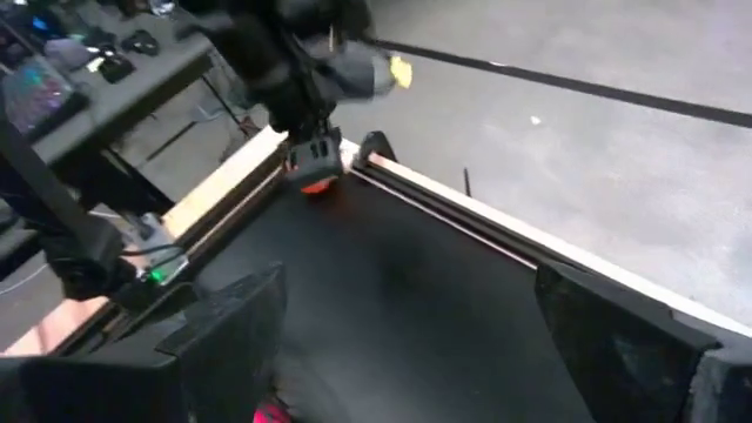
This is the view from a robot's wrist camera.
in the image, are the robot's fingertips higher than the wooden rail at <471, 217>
no
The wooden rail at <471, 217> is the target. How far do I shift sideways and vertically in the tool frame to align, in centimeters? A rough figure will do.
11 cm right / 13 cm down
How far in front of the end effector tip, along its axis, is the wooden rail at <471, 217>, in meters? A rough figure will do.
0.37 m
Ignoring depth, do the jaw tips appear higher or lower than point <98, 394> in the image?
higher
